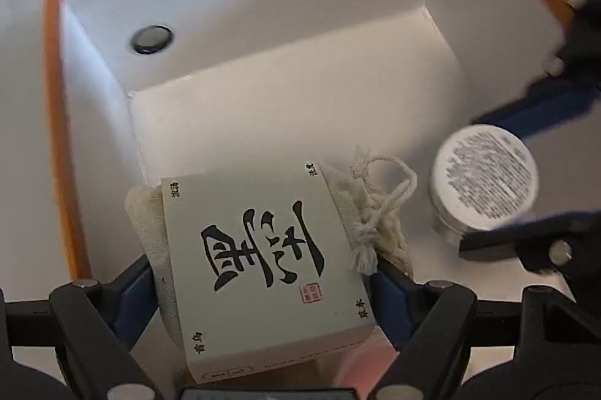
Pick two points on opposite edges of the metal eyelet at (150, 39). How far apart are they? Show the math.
True span ≈ 2.5 cm
Edge pixels: (130, 47), (173, 32)
Apparent span = √((173 − 130)² + (47 − 32)²) = 46 px
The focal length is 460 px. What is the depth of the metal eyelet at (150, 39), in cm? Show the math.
Distance = focal length × true span / apparent span = 460 × 2.5 / 46 = 25.0 cm
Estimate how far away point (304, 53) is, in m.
0.280
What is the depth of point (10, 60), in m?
0.309
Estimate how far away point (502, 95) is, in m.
0.232
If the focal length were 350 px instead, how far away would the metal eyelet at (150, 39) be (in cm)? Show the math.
Distance = focal length × true span / apparent span = 350 × 2.5 / 46 = 19.0 cm
